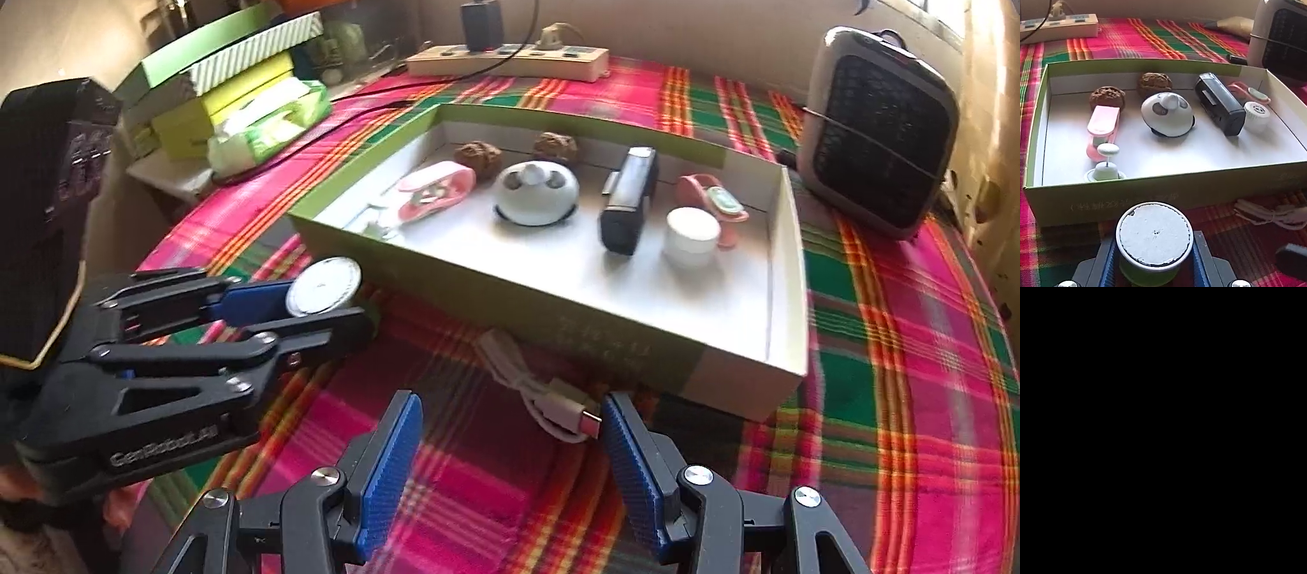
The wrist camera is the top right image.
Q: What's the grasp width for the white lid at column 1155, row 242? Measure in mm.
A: About 34 millimeters
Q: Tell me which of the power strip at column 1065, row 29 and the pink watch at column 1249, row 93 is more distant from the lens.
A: The power strip
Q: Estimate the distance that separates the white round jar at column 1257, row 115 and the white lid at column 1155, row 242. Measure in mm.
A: About 165 millimeters
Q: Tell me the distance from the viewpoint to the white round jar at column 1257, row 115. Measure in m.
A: About 0.212 meters
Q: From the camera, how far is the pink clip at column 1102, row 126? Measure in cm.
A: About 16.1 centimeters
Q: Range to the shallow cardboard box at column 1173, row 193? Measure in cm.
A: About 13.5 centimeters
